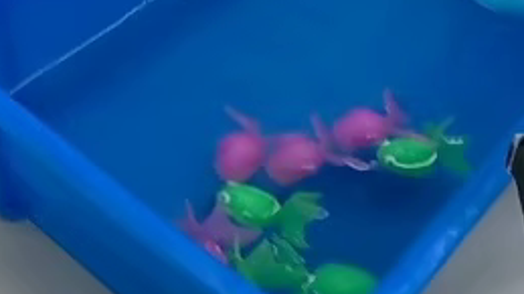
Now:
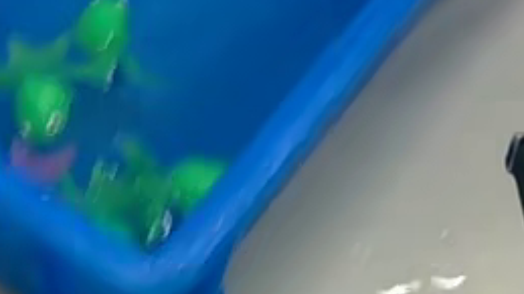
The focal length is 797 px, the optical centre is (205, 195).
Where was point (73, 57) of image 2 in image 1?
[258, 162]
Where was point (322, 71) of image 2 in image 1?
[469, 191]
